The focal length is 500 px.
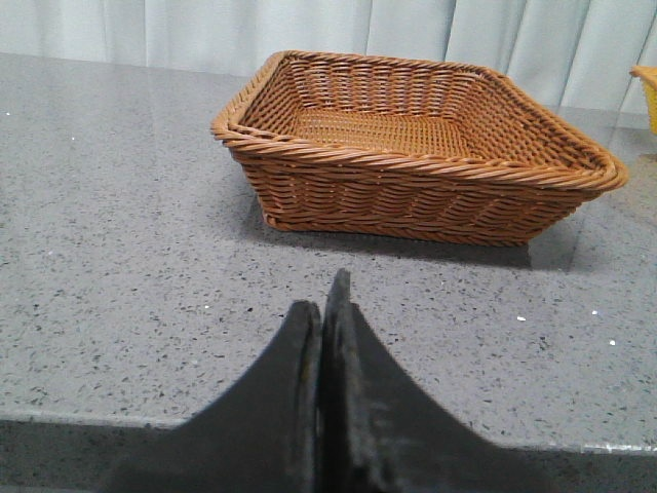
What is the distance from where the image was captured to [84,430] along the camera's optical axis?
18.2 cm

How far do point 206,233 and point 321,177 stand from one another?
0.085 m

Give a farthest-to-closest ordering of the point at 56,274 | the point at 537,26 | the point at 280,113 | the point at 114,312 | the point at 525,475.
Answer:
1. the point at 537,26
2. the point at 280,113
3. the point at 56,274
4. the point at 114,312
5. the point at 525,475

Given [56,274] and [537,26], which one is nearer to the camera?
[56,274]

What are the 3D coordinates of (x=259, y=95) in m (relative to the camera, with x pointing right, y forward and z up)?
(-0.055, 0.392, 0.100)

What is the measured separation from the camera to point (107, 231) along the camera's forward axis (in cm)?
30.5

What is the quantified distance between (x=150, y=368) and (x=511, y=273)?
0.208m

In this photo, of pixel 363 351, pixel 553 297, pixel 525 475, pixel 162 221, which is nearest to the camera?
pixel 525 475

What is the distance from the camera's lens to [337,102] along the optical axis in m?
0.571

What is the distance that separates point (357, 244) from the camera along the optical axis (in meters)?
0.316

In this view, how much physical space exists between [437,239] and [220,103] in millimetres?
376

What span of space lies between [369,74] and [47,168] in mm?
340

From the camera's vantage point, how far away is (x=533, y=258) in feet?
1.058

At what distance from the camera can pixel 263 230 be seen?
1.060 ft

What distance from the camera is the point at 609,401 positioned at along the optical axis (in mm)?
214

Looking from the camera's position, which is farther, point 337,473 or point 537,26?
point 537,26

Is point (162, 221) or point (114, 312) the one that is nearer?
point (114, 312)

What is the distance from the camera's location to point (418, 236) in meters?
0.323

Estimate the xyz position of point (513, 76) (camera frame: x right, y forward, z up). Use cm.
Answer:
(27.5, 75.5, 21.9)

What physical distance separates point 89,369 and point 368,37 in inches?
24.80

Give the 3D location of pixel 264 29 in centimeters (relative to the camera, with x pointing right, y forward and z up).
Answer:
(-9.3, 72.4, 27.8)

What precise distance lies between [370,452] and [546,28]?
79.1 centimetres

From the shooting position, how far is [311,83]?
0.567 metres
